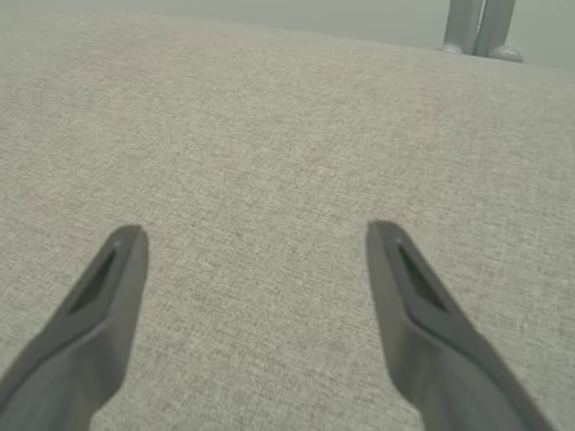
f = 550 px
The distance between the camera and the spot at pixel <275, 339> comes out to 197 millimetres.
The spot at pixel <354, 372> sits 187 millimetres from the camera.
The estimated depth of the spot at pixel <244, 363> from the camera is 191 millimetres.
From the viewpoint of this photo, the spot at pixel <321, 236> is 234 millimetres away.
A string stretched from the spot at pixel <321, 236> to the spot at pixel <275, 339> would measure 54 millimetres.
From the lens, the spot at pixel <484, 179> is about 261 millimetres away.
